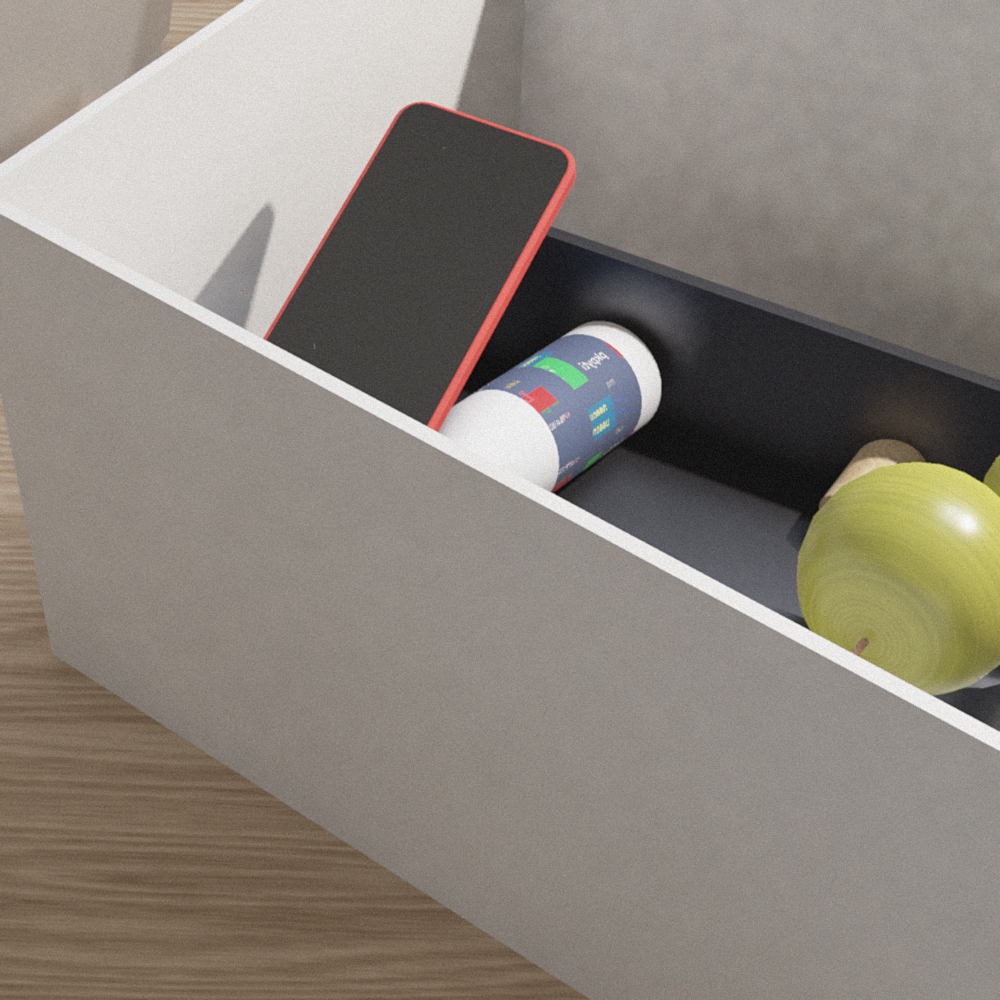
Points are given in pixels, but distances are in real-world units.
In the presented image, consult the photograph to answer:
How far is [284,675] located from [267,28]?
222mm

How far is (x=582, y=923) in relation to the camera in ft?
2.157

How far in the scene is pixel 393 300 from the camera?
2.251 feet

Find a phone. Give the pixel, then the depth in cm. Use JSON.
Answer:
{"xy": [424, 258], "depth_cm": 69.3}

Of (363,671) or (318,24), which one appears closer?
(363,671)

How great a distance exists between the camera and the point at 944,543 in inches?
22.79

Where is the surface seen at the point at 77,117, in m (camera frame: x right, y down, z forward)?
(-0.133, -0.121, 0.647)

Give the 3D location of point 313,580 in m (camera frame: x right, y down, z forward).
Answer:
(-0.057, 0.025, 0.631)

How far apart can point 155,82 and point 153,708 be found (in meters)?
0.230

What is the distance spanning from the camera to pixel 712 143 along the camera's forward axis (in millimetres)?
831

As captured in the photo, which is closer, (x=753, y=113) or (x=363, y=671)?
(x=363, y=671)

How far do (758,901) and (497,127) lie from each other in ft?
0.935

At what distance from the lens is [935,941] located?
54.8 cm

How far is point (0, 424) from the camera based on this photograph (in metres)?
0.863

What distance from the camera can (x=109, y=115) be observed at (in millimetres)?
655

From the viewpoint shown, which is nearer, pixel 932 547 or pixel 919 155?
pixel 932 547

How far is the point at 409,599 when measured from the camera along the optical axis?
1.983ft
